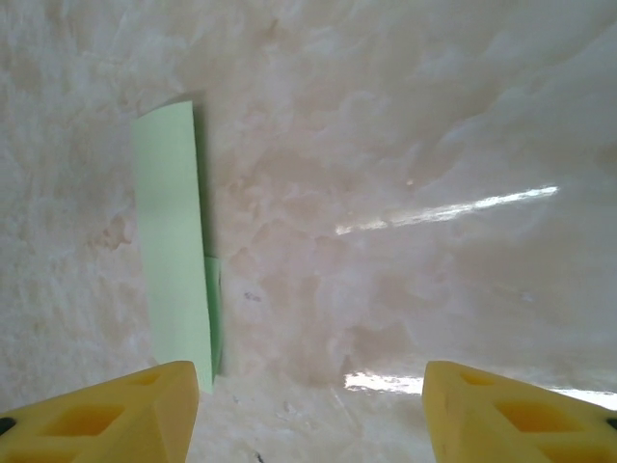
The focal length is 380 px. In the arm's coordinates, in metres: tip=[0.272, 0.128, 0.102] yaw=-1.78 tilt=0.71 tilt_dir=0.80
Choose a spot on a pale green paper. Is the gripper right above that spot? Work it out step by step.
Pale green paper: at (164, 134)
Where the gripper would land: (431, 298)
Gap right in the image ≈ -0.189 m
Gap up in the image ≈ 0.090 m
Image right, in the arm's axes = (cos(yaw), sin(yaw)) = (cos(-1.78), sin(-1.78)) = (-0.208, -0.978)
Image up, in the arm's axes = (-sin(yaw), cos(yaw)) = (0.978, -0.208)
Move = gap right × image right + gap up × image up = -0.189 × (-0.208, -0.978) + 0.090 × (0.978, -0.208) = (0.127, 0.166) m
Goal = tip + move = (0.272, 0.128) + (0.127, 0.166) = (0.399, 0.294) m
Distance to move = √(0.127² + 0.166²) = 0.209 m
Lined up (within 0.02 m)? 0.209 ≥ 0.02, so no
